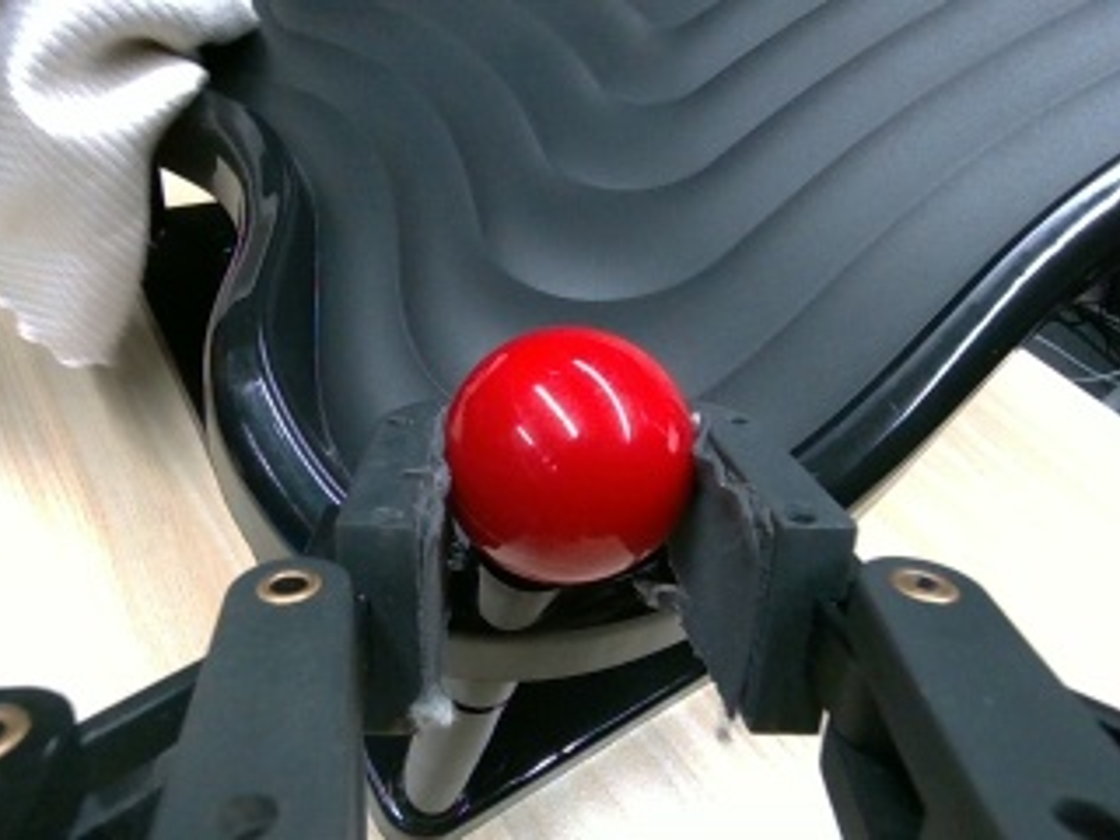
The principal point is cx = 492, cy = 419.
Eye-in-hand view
<question>Tell me the coordinates of the red ball in the camera's frame of reference, where the axes are x right, y down, z forward, in inches.</question>
<answer>(0.3, 0.0, 3.1)</answer>
